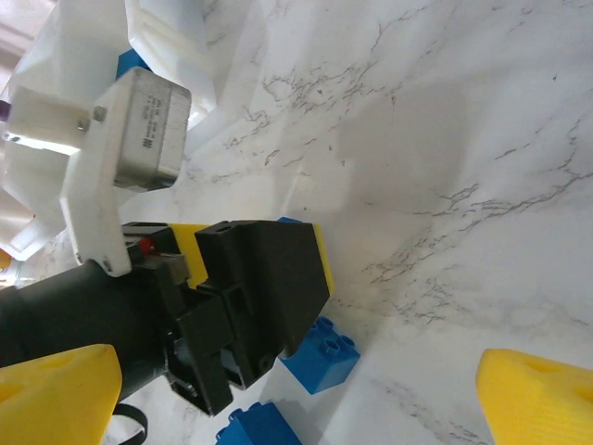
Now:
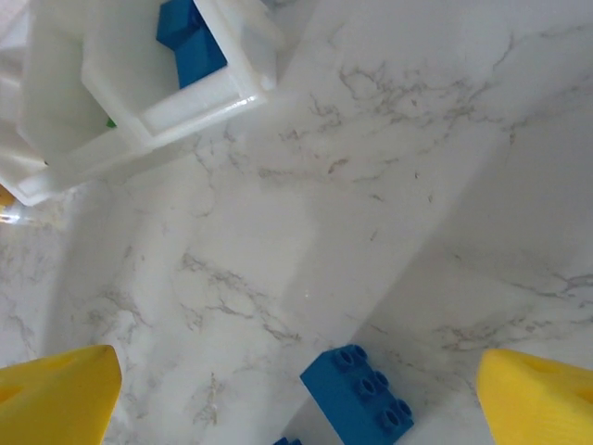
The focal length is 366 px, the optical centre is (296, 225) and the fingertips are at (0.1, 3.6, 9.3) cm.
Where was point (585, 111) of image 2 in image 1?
[438, 67]
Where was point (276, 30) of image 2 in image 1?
[210, 62]
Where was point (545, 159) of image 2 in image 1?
[418, 109]
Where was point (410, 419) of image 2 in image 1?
[354, 350]
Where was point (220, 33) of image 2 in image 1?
[159, 69]
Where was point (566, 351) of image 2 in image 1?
[460, 255]
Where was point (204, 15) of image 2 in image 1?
[146, 60]
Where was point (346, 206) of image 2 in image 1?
[282, 187]
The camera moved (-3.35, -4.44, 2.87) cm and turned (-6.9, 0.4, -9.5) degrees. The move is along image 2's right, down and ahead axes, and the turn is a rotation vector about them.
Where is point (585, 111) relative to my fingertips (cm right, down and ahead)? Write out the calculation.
Same point in image 1: (438, 67)
Lens distortion: small
Without the rotation = (438, 67) rotated by (6.9, -0.4, 9.5) degrees = (472, 40)
Parallax in x = 472 - 585 = -113 px
Pixels from centre = 472 - 296 = 176 px
Depth = (focal length · move right - pixels from centre · move ahead) / parallax = (366 · (-3.35) - 176 · 2.87) / (-113) = (-1226.1 - 505.12) / (-113) = -1731.22 / (-113) = 15.3 cm
Right of the camera ≈ 12.2 cm
Down from the camera ≈ -4.9 cm
From the fingertips = (right, down, depth) - fingertips = (12.2, -4.9, 15.3) - (0.1, 3.6, 9.3) = (12.1, -8.5, 6.0) cm
Is that point where the fingertips would close? no
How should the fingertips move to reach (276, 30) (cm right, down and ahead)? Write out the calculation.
Same point in image 1: (210, 62)
Lens distortion: small
Without the rotation = (210, 62) rotated by (6.9, -0.4, 9.5) degrees = (235, -8)
Parallax in x = 235 - 276 = -41 px
Pixels from centre = 235 - 296 = -61 px
Depth = (focal length · move right - pixels from centre · move ahead) / parallax = (366 · (-3.35) - (-61) · 2.87) / (-41) = (-1226.1 - (-175.07)) / (-41) = -1051.03 / (-41) = 25.6 cm
Right of the camera ≈ -1.4 cm
Down from the camera ≈ -13.8 cm
From the fingertips = (right, down, depth) - fingertips = (-1.4, -13.8, 25.6) - (0.1, 3.6, 9.3) = (-1.5, -17.4, 16.3) cm
Is that point where the fingertips would close? no
